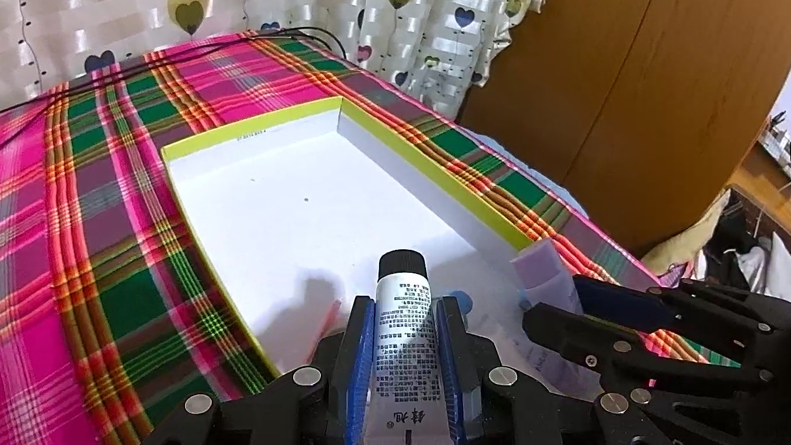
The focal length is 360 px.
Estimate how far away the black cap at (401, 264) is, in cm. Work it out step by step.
Real size ≈ 1.7 cm
Endpoints: (379, 264), (424, 264)
Apparent size = 424 - 379 = 45 px
Distance = focal length * real size / apparent size = 360 * 1.7 / 45 = 13.6 cm
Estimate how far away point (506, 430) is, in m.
0.067
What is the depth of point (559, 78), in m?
0.886
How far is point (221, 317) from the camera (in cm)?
16.3
